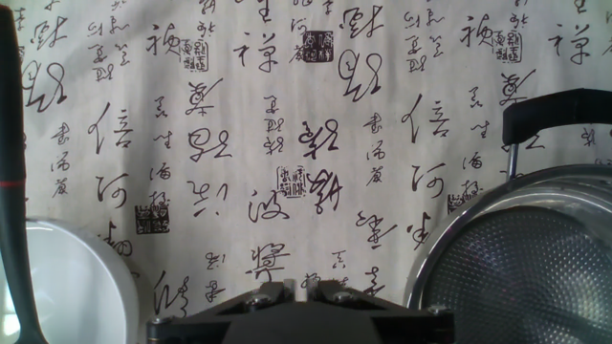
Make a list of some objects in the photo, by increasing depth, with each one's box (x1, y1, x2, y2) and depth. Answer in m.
black spatula: [0, 5, 47, 344], 0.334 m
white bowl: [0, 220, 139, 344], 0.404 m
metal strainer pot: [404, 89, 612, 344], 0.426 m

